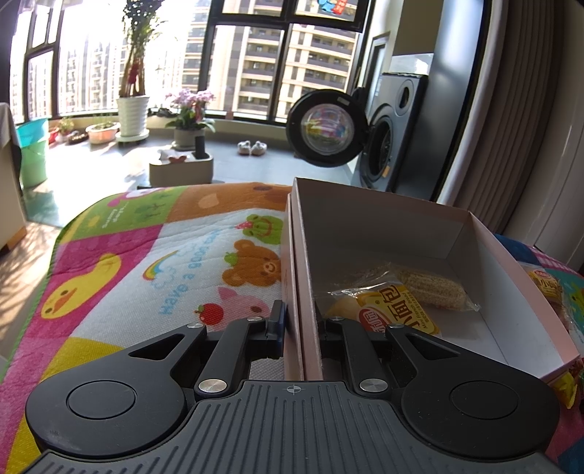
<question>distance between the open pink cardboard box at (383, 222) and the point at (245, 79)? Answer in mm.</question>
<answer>The 3D distance between the open pink cardboard box at (383, 222) and the point at (245, 79) comes to 2430 mm.</answer>
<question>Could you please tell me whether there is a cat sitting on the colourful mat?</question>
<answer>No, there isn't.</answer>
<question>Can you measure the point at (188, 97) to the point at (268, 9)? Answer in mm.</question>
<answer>As the crow flies, the point at (188, 97) to the point at (268, 9) is 1062 mm.</answer>
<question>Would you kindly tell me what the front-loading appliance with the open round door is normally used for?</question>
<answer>Washing or drying clothes</answer>
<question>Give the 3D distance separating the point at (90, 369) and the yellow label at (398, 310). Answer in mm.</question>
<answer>The real-world distance between the point at (90, 369) and the yellow label at (398, 310) is approximately 155 mm.</answer>
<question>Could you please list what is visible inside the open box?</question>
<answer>Two plastic-wrapped packages, one with a yellow label</answer>
